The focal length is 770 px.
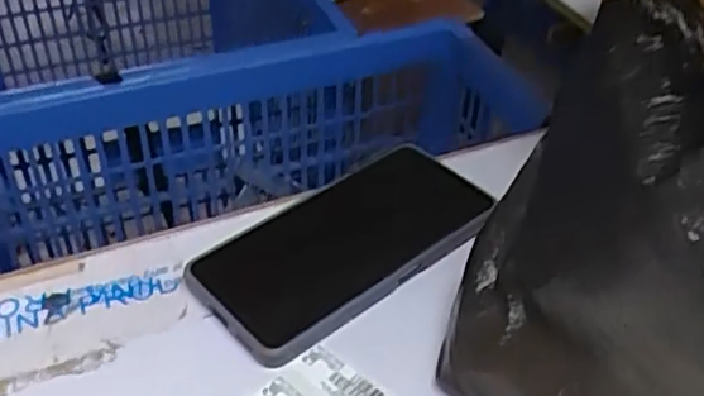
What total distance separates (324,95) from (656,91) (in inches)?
36.19

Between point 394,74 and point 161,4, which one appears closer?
point 394,74

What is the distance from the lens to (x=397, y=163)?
47.2 centimetres

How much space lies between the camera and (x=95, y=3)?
5.871 feet

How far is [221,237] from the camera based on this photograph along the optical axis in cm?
41.7

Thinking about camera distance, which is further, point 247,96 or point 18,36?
point 18,36

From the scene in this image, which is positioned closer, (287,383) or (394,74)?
(287,383)

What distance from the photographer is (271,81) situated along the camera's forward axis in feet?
3.638

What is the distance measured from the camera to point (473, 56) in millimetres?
1222

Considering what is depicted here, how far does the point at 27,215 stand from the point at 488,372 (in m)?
0.941

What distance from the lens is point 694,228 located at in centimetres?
26.5

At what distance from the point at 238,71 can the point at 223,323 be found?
75.2cm

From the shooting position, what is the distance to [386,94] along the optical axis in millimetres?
1193

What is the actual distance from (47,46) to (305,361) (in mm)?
1599

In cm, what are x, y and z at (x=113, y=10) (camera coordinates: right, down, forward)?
(-55.9, -43.8, 178.9)

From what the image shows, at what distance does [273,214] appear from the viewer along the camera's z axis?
432 mm

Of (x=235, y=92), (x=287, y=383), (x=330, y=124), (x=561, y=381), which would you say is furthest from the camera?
(x=330, y=124)

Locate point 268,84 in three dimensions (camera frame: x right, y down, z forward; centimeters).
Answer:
(-12.1, -16.4, 110.9)

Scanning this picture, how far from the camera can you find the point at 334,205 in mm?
438

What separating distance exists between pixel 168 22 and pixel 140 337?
61.15 inches

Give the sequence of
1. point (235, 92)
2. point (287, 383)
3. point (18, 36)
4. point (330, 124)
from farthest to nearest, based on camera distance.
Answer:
point (18, 36), point (330, 124), point (235, 92), point (287, 383)

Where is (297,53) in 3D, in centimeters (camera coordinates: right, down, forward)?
(-7.7, -20.3, 108.3)

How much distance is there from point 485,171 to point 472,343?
19.1 cm
